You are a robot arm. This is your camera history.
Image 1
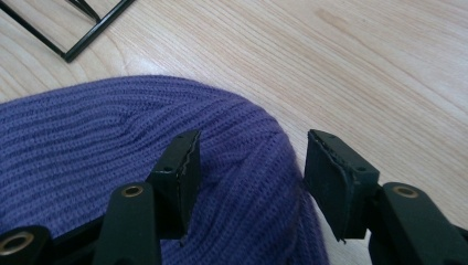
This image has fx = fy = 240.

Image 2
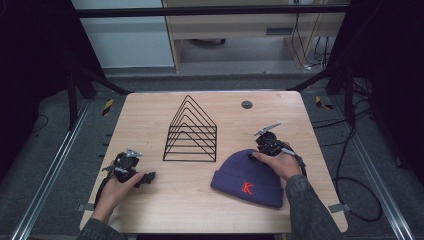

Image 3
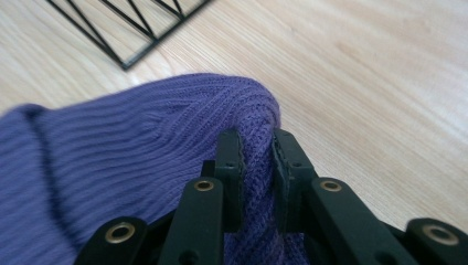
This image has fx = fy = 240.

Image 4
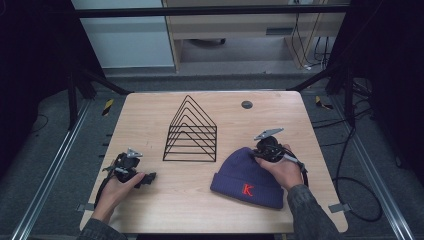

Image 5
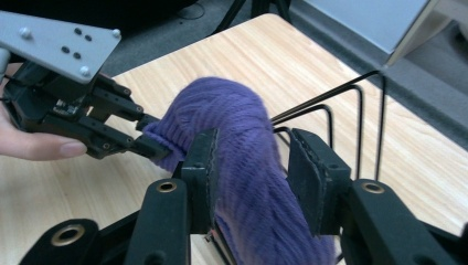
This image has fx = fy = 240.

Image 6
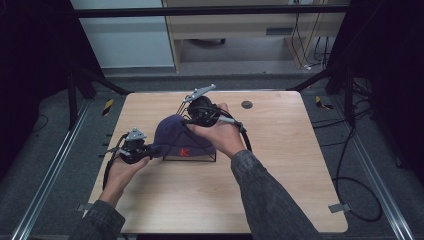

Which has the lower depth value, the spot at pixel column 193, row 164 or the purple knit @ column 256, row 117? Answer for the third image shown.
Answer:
Pretty sure it's the purple knit @ column 256, row 117.
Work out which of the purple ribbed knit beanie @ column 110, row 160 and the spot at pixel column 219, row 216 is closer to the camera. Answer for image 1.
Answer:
Closer: the spot at pixel column 219, row 216
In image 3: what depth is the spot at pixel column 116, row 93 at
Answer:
That's 0.172 meters.
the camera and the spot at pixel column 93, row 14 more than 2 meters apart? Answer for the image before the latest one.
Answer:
no
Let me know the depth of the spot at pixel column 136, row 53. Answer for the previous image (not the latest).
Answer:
Roughly 1.362 meters from the viewpoint.
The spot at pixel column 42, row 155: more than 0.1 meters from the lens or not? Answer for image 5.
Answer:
yes
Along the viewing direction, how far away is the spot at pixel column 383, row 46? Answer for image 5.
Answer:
That's 1.257 meters.
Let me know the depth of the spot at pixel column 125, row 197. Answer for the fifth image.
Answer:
That's 0.299 meters.
